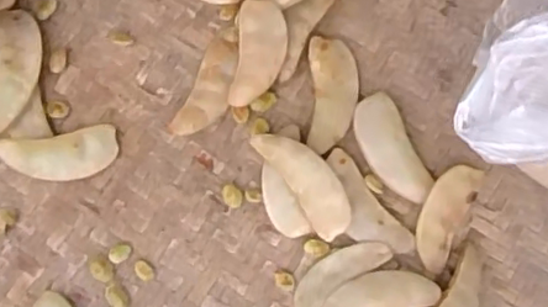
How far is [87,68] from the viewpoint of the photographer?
1.479ft

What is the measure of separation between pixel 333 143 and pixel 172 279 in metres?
0.118

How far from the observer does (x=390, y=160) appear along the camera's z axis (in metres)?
0.413

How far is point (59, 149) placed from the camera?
42.3cm

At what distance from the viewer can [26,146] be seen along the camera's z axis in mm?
424

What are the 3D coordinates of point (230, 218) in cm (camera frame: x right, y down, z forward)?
(-2.5, 3.7, 42.6)

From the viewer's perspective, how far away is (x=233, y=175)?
431 millimetres

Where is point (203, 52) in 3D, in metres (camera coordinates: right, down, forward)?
(-0.041, -0.059, 0.449)

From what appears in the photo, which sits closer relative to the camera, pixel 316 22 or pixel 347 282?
pixel 347 282

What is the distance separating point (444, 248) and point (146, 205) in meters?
0.168

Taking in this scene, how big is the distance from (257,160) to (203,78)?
2.22 inches

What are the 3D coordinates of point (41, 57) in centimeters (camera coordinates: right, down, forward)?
(-13.2, -5.5, 44.4)

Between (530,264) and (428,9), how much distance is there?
0.524 ft

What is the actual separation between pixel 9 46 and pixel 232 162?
142 mm

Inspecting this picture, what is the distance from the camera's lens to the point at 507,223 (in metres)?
0.415

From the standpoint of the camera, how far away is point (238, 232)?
16.70 inches

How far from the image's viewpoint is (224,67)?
43.7cm

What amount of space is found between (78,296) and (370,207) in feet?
0.551

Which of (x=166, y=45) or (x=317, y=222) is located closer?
(x=317, y=222)

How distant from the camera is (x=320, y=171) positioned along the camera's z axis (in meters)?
0.405
